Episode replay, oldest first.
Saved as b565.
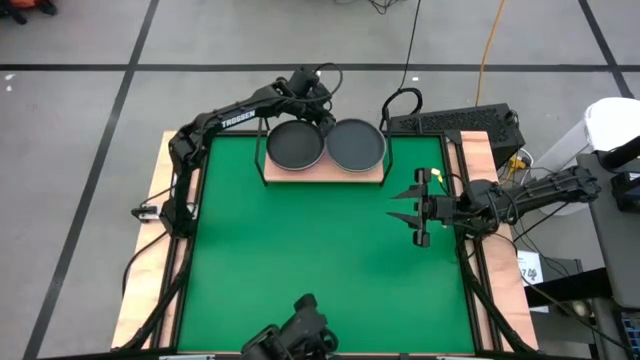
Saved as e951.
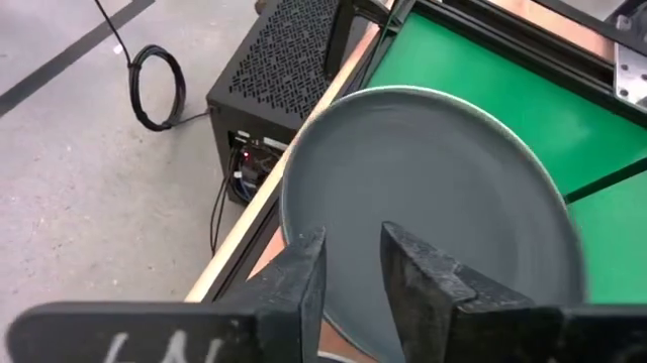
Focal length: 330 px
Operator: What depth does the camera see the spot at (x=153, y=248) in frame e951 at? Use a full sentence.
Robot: In camera coordinates, the spot at (x=153, y=248) in frame e951 has a depth of 0.977 m.
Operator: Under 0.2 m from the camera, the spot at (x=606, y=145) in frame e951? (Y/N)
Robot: N
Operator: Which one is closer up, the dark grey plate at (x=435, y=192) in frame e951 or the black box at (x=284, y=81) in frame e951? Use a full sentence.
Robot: Checking the dark grey plate at (x=435, y=192) in frame e951 against the black box at (x=284, y=81) in frame e951, the one with less depth is the dark grey plate.
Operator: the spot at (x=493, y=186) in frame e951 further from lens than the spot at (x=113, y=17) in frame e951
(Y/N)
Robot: N
